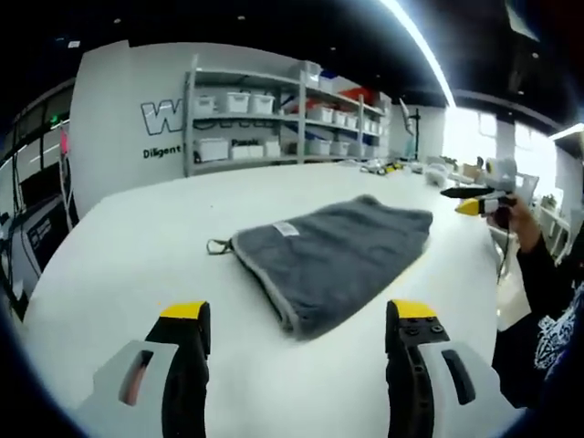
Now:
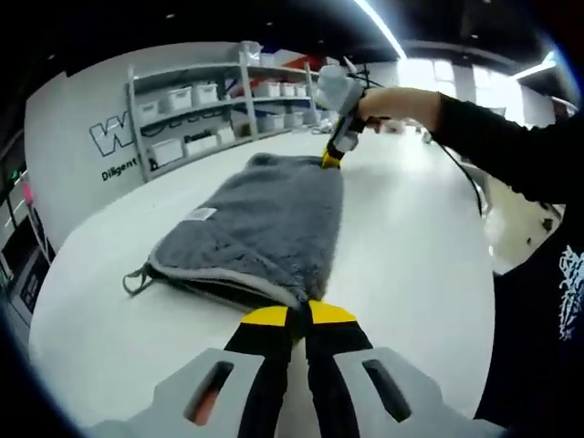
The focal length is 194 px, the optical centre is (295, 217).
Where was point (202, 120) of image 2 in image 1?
[252, 128]
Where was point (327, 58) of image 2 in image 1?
[380, 94]
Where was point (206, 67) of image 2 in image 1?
[267, 78]
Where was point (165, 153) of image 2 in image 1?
[211, 150]
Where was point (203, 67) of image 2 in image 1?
[265, 78]
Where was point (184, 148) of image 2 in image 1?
[230, 150]
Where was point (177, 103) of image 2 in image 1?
[234, 106]
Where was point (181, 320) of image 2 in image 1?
[270, 324]
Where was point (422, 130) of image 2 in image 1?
[461, 184]
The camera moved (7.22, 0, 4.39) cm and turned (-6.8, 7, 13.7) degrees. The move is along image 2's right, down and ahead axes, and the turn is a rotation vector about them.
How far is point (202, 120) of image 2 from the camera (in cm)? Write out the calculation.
Match in image 1: (252, 128)
Lens distortion: too large to triangulate
Estimated depth ≈ 239.6 cm
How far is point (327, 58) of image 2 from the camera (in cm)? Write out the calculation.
Match in image 1: (380, 94)
Lens distortion: too large to triangulate
Estimated depth ≈ 372.2 cm
